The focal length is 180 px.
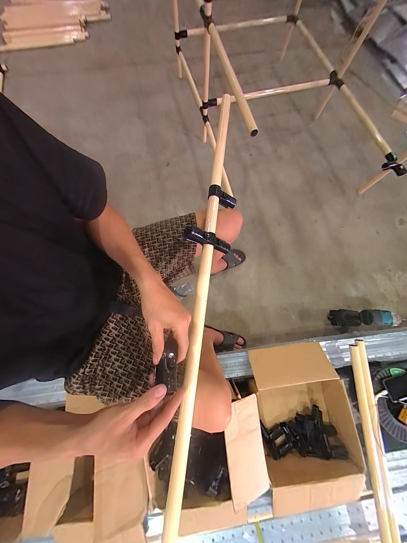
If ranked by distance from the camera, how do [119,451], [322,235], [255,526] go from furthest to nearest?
[322,235] > [255,526] > [119,451]

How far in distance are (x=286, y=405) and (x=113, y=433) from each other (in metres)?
0.730

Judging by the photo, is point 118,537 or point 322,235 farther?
point 322,235

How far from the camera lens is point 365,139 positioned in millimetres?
1135

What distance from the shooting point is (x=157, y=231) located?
451 millimetres

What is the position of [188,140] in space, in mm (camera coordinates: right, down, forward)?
(-93, -821, 1105)

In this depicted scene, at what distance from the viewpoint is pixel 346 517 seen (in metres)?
0.628

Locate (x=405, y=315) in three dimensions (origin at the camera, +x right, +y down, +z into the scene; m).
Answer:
(1.024, 0.224, 0.894)

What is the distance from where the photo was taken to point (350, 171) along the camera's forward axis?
1128mm

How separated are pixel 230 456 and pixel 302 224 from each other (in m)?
1.033

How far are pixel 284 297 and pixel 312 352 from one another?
11.33 inches

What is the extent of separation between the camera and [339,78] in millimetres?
1079

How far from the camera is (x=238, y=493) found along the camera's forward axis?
1.603 ft

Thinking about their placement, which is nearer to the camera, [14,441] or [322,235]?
[14,441]

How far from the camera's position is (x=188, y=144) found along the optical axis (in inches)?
43.05

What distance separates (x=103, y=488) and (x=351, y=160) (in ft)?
6.423

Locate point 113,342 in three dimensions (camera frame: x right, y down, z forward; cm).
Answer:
(-20.6, 16.2, 40.3)

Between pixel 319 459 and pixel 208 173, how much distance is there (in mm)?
1342

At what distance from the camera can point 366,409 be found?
619mm

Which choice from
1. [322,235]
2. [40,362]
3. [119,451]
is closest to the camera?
[119,451]

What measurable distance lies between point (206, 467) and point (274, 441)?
0.268m

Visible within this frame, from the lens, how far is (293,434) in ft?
2.184

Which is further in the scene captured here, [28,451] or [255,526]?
[255,526]
